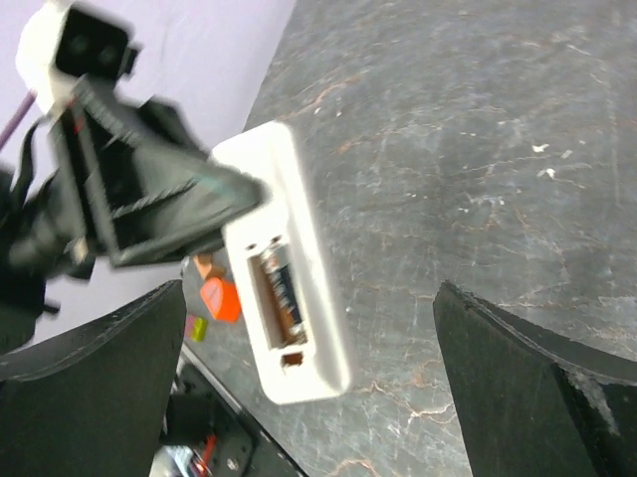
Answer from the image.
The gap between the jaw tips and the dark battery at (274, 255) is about 0.052 meters.
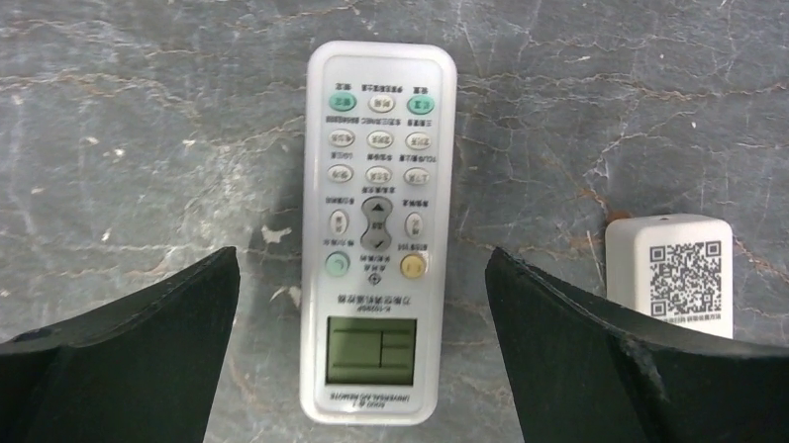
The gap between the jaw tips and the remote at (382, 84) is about 0.058 meters.
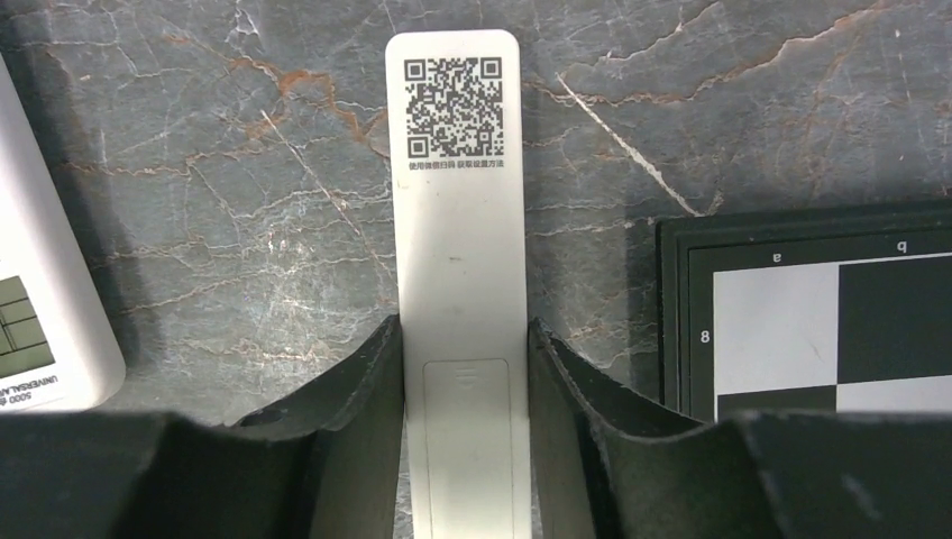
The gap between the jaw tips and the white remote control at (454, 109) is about 0.063 meters.
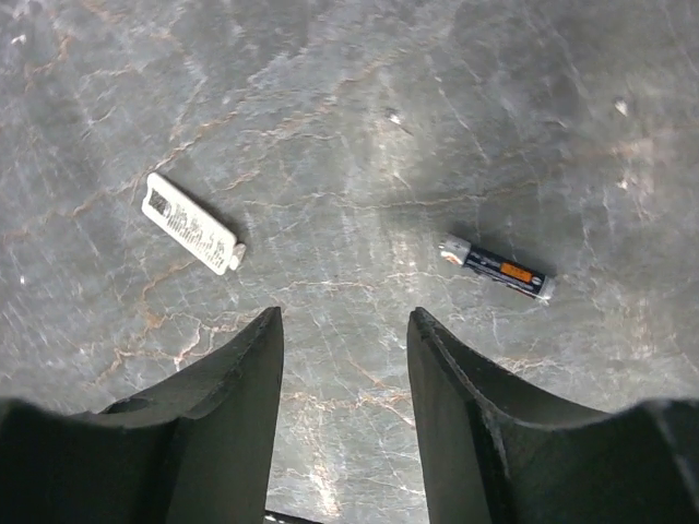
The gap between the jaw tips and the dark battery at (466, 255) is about 0.053 meters.
